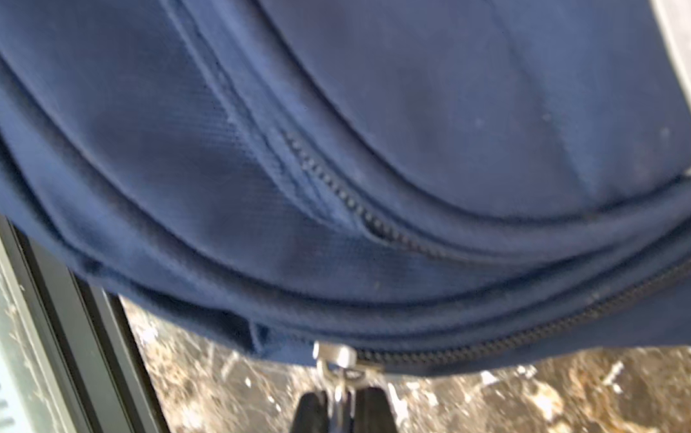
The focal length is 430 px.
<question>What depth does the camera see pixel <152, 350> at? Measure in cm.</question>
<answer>About 23.8cm</answer>
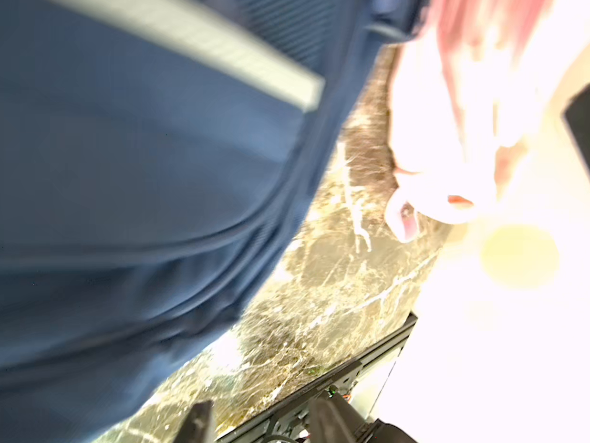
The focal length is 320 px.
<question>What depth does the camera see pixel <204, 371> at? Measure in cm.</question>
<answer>About 24.5cm</answer>
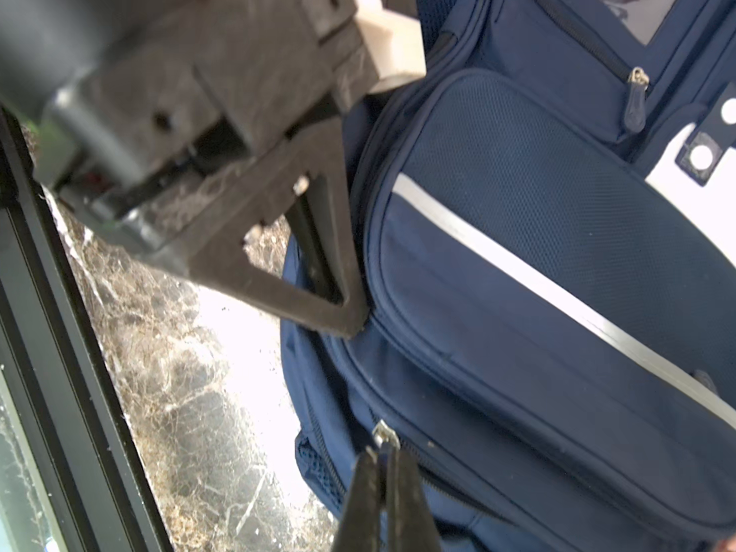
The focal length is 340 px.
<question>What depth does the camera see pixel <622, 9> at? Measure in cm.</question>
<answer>About 19.4cm</answer>
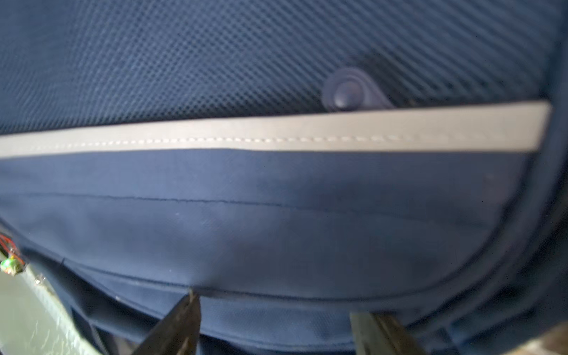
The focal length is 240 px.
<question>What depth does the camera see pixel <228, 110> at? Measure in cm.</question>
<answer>About 6.1cm</answer>
